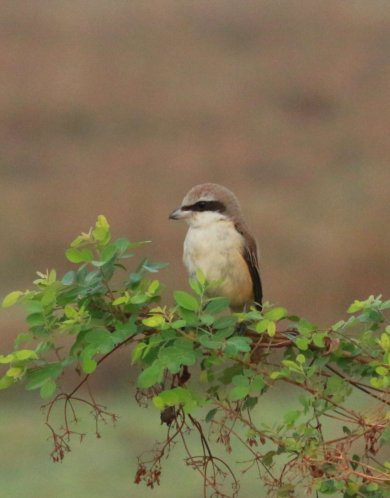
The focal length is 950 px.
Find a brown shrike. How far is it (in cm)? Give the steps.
Position in the image: (221, 245)
Endpoints: (196, 186), (246, 308)
Size in pixels = √((246 - 196)² + (308 - 186)²) = 132 px
Actual size ≈ 9.4 cm
Depth = focal length · actual size / size in pixels = 950 · 9.4 / 132 = 67.7 cm
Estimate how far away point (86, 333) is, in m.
0.499
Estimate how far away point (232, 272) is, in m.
0.685
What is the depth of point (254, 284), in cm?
70.6
